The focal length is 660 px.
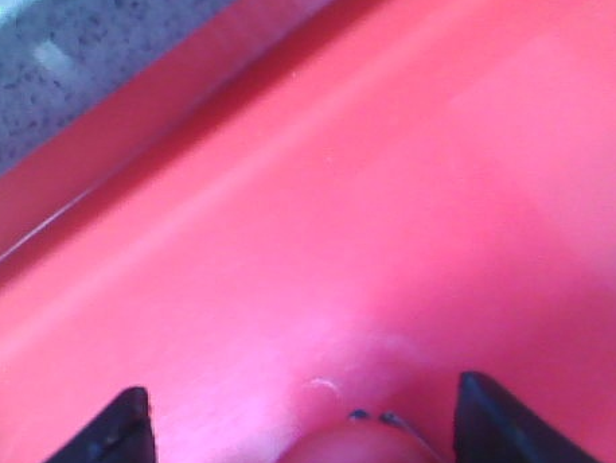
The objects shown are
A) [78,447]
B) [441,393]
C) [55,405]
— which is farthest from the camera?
[55,405]

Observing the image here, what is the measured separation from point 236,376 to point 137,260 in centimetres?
5.1

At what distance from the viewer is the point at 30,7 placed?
0.14m

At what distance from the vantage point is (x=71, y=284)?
21.8 cm

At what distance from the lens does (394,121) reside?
212 mm

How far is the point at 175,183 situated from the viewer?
0.722 feet

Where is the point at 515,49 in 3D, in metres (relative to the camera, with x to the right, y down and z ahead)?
(0.065, -0.057, 0.210)

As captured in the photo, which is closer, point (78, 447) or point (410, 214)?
point (78, 447)

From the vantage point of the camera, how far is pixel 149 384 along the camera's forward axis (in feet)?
0.67

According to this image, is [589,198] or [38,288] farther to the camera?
[38,288]

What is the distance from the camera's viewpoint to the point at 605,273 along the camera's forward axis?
0.19 metres

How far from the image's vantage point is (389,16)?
8.73 inches

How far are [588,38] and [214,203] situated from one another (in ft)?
0.41

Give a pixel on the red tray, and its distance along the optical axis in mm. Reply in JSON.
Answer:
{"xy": [435, 210], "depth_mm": 201}

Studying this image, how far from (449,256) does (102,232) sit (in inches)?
4.46

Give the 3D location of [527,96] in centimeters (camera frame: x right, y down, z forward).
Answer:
(6.7, -4.1, 20.5)

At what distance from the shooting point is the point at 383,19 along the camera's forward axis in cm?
22.2
